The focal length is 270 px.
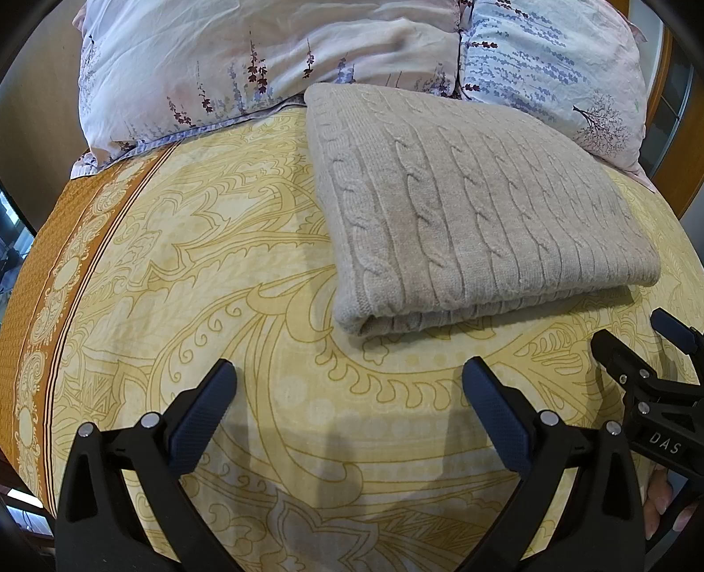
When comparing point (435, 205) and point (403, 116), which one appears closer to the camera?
point (435, 205)

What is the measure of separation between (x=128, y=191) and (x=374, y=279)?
28.0 centimetres

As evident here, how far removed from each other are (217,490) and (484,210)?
6.47 inches

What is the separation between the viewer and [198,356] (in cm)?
11.0

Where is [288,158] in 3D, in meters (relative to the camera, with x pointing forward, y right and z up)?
(0.195, -0.050, 0.102)

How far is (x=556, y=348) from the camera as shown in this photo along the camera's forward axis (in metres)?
0.112

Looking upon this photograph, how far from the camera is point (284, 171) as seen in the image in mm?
186

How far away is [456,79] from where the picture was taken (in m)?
0.249

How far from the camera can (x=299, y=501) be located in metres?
0.080

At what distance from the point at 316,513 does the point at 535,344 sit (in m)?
0.128

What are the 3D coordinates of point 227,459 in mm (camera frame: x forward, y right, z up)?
(87, -52, -72)

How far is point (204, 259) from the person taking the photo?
14.3cm

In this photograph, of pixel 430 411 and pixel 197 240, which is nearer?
pixel 430 411

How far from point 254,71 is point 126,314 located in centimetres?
25.0

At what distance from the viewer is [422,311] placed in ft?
0.320

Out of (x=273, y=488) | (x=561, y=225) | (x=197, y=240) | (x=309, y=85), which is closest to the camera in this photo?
(x=273, y=488)

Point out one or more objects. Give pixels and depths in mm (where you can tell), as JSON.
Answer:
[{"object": "yellow patterned bedspread", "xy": [219, 264], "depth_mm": 141}, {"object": "beige cable-knit sweater", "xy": [476, 211]}, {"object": "orange border strip", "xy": [38, 300]}]

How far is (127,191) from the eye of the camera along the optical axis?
0.198 meters
